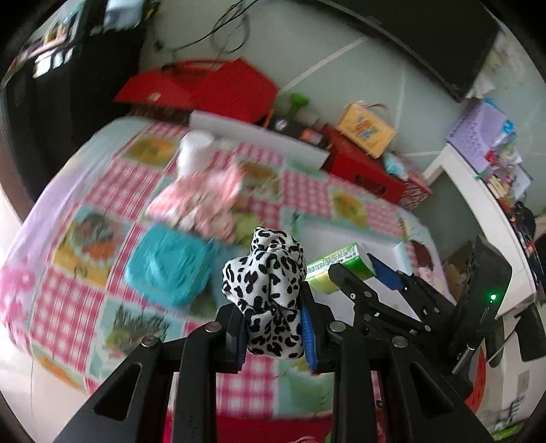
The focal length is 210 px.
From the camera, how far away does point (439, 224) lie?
110.7 cm

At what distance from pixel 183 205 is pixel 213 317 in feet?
0.515

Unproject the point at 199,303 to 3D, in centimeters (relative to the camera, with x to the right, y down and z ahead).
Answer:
(-9.9, 9.4, 26.3)

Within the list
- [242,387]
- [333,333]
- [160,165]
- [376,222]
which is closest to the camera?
[333,333]

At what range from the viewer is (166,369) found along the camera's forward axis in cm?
6.0

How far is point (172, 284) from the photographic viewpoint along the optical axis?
0.184 m

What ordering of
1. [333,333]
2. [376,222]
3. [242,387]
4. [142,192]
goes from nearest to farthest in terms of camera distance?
[333,333]
[242,387]
[142,192]
[376,222]

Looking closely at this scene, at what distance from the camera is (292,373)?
241mm

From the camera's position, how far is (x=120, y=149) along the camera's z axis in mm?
357

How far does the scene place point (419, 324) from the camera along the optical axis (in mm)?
124

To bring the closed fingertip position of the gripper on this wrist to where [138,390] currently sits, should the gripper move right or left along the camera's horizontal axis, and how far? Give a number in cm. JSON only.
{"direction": "left", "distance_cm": 3.9}

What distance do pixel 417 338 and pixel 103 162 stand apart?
56.4cm

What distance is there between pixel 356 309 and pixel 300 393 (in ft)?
0.585

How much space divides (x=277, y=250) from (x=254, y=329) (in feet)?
0.133

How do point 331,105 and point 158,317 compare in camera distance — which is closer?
point 158,317

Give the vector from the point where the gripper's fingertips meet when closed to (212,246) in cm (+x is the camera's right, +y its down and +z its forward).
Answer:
(-6.9, -2.0, 11.0)

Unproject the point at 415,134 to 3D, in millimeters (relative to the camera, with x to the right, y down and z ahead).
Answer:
(660, -458, 713)

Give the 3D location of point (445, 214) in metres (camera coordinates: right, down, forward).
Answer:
(1.154, -0.131, 1.038)

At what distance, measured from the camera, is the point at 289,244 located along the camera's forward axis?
0.118m

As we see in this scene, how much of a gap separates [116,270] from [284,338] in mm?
272

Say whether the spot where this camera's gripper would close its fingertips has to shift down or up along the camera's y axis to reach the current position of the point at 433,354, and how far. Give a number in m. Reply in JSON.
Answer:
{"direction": "down", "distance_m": 0.049}

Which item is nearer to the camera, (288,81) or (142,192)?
(142,192)

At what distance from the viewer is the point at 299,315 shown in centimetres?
9.4

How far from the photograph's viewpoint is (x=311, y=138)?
54.5 cm

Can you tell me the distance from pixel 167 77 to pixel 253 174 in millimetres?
510

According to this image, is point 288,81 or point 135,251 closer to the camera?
point 135,251

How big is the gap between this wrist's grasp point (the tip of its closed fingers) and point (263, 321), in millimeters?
42
